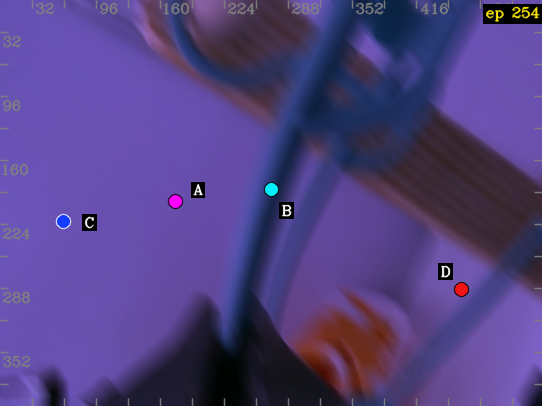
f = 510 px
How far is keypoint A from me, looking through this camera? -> About 89.4cm
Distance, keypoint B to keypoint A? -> About 81.2cm
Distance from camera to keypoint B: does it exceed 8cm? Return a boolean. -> True
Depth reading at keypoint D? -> About 83.2cm
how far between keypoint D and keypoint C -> About 66.1cm
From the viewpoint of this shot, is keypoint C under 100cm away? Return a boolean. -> True
